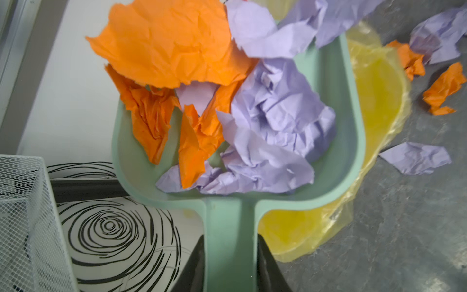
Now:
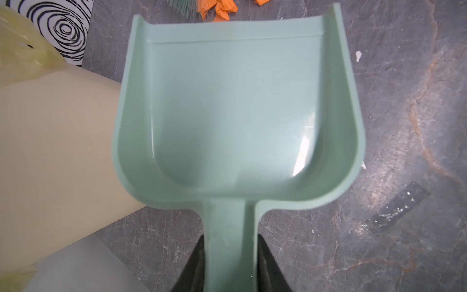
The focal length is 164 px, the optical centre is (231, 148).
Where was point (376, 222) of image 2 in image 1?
out of view
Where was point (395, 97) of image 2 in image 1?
out of view
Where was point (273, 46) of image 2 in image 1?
out of view
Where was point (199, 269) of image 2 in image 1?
on the gripper
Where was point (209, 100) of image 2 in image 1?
out of view
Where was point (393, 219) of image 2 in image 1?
out of view
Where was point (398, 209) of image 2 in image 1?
out of view
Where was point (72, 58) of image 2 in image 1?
hidden
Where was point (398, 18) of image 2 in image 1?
out of view
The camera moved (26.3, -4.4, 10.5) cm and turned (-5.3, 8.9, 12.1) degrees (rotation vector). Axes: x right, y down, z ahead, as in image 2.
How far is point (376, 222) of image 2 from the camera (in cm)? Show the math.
In image 1: out of view, so can't triangulate
Depth ≈ 18.9 cm
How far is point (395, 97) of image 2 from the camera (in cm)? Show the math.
In image 1: out of view, so can't triangulate
Depth ≈ 17.8 cm
